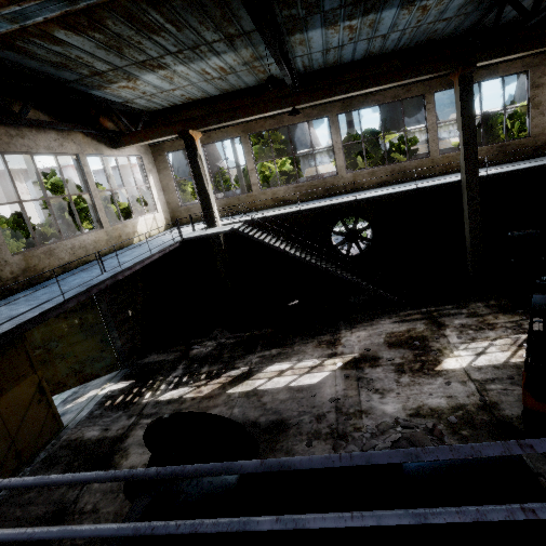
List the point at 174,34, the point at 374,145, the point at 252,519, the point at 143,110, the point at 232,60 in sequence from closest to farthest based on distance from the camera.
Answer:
the point at 252,519 < the point at 174,34 < the point at 232,60 < the point at 143,110 < the point at 374,145

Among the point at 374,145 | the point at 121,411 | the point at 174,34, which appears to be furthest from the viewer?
the point at 374,145

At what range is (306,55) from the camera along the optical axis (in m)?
12.4

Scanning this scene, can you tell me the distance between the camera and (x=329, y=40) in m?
11.3

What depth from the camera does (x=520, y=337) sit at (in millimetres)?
9299

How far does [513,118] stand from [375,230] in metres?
20.3

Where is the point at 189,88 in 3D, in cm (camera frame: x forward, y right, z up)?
(1369, -328, 739)

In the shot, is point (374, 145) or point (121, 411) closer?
point (121, 411)

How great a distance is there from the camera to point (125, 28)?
829 cm

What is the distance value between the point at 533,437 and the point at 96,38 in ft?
42.6

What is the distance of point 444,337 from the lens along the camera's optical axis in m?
10.2

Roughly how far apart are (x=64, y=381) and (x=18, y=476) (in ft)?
12.4

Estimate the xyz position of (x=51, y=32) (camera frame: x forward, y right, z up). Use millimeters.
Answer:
(7926, -5005, 5465)

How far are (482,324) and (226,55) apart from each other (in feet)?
38.6

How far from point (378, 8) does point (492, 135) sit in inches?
975

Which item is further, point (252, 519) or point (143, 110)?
point (143, 110)

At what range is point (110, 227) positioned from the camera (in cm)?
1305

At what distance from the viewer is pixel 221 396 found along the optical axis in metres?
10.0

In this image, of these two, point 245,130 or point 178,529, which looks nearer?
point 178,529

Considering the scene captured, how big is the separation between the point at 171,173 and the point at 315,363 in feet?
38.2

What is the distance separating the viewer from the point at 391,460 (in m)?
1.14

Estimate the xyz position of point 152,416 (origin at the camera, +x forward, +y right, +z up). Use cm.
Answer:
(986, -325, -391)

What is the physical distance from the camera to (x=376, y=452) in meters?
1.18
